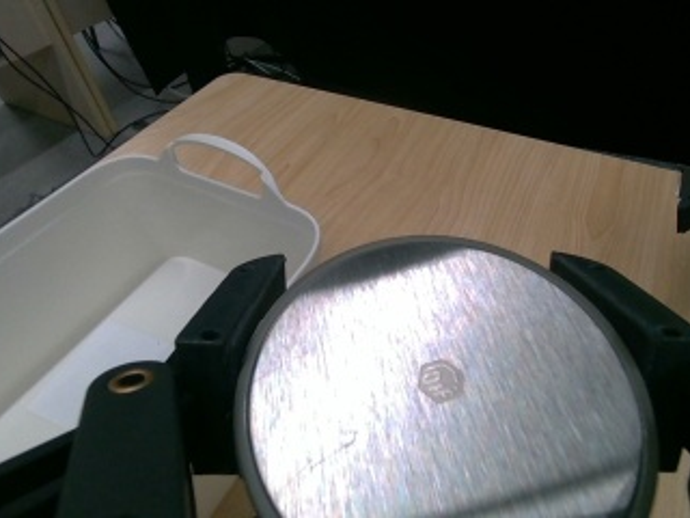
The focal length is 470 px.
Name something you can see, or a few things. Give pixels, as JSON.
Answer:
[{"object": "round brushed-metal lid", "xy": [445, 383]}]

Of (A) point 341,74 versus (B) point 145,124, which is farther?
(B) point 145,124

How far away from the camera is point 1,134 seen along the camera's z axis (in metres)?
1.69

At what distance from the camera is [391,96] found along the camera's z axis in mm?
1328

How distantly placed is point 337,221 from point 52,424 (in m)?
0.24

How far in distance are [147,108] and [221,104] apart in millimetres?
1378

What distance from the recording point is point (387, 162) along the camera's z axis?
449 mm

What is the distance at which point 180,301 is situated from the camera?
0.35 meters

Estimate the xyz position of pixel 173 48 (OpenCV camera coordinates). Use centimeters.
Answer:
(-50.5, -62.2, 140.4)

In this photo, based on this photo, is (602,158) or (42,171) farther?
(42,171)

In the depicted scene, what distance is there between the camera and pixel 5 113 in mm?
1787

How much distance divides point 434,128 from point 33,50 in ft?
4.50

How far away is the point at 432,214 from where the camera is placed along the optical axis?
1.304 feet

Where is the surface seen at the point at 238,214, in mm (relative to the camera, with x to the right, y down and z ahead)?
(-67, -28, 302)

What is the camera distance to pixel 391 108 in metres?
0.51

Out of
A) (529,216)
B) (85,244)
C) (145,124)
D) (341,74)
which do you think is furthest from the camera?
(145,124)

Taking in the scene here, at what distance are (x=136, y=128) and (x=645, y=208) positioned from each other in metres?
1.65

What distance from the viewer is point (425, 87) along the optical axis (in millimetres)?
1244
